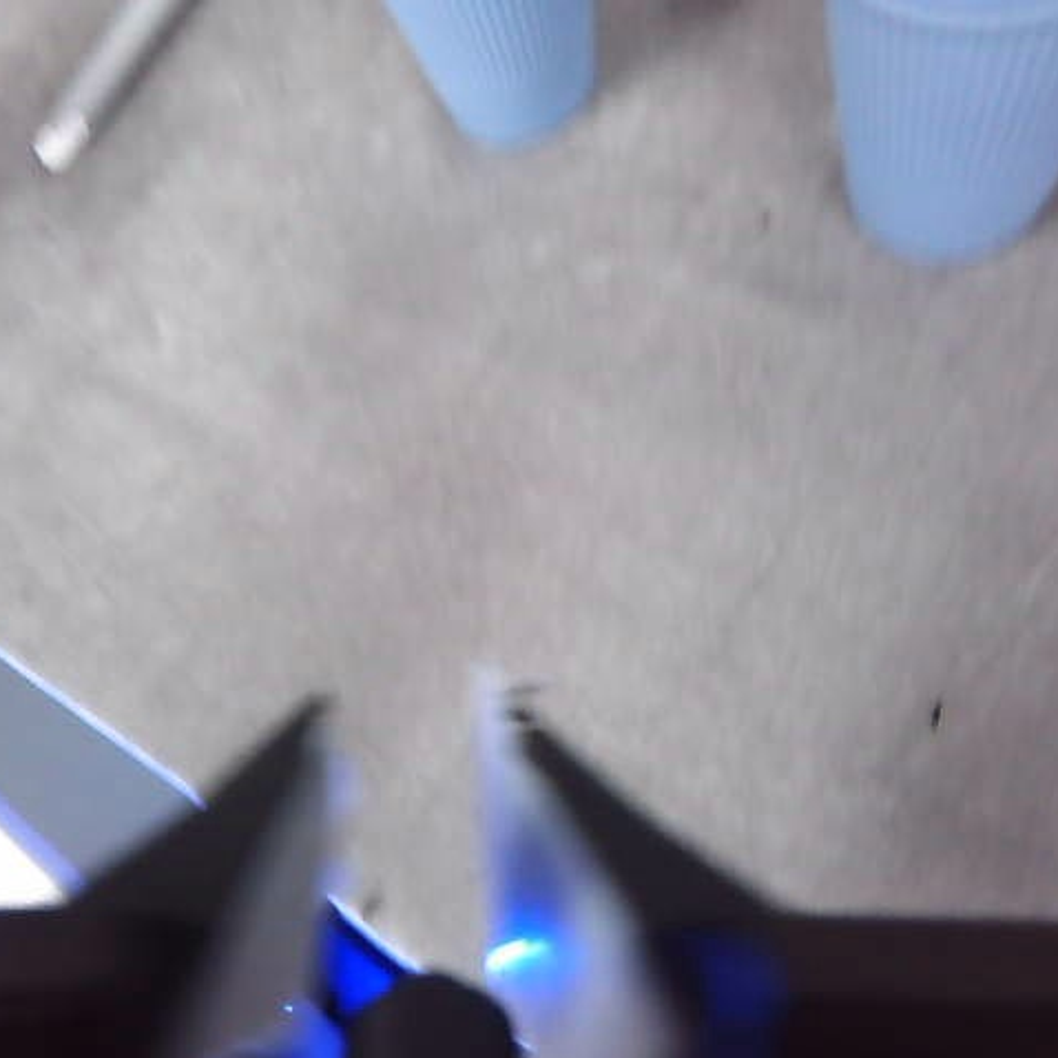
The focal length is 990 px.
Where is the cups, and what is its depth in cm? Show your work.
Location: (496, 65)
Endpoints: (423, 74), (594, 74)
Size in pixels = 594 - 423 = 171 px
Real size ≈ 6.1 cm
Distance = focal length × real size / size in pixels = 990 × 6.1 / 171 = 35.3 cm
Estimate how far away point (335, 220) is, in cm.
39.3
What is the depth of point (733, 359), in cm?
31.8
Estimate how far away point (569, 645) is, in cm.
30.2
